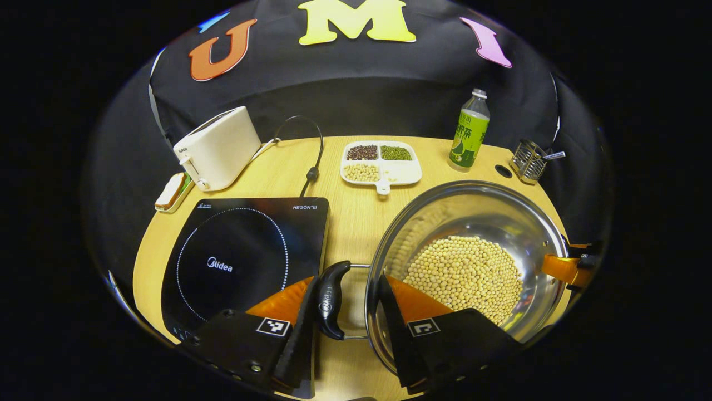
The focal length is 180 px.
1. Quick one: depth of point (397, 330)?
Approx. 6.9 centimetres
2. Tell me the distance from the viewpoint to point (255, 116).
Approx. 45.7 centimetres
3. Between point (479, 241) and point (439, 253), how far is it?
Approx. 6.8 centimetres
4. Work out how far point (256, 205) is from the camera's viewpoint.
Approx. 23.7 centimetres
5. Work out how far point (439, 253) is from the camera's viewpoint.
Approx. 19.7 centimetres
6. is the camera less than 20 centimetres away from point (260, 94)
No
